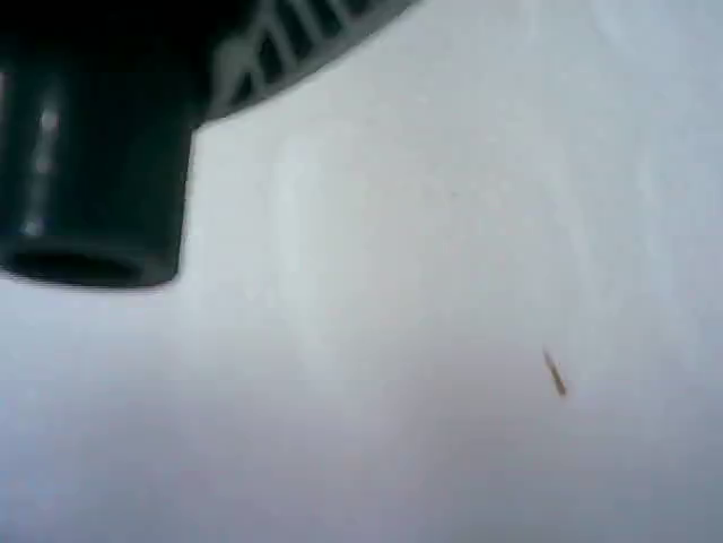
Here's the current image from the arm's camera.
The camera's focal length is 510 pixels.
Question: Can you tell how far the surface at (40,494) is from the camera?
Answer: 6.4 cm.

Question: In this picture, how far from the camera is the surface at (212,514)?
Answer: 6.9 cm.

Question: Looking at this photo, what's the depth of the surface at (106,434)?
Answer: 6.8 cm.

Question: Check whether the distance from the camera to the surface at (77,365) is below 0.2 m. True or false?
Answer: True.

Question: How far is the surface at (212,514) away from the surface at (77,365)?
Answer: 2.7 cm.

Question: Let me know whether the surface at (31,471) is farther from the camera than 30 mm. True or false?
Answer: True.

